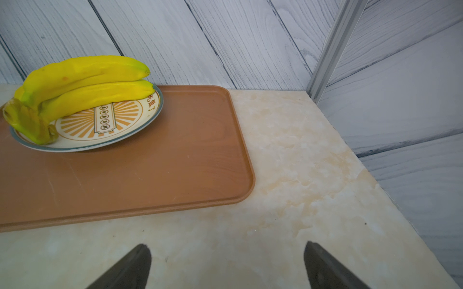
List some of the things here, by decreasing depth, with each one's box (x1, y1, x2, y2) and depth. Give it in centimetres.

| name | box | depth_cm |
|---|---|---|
| yellow banana | [39, 80, 155, 123] | 24.4 |
| round patterned plate | [10, 85, 163, 152] | 24.1 |
| brown tray | [0, 86, 255, 231] | 23.8 |
| yellow banana | [15, 56, 150, 110] | 22.3 |

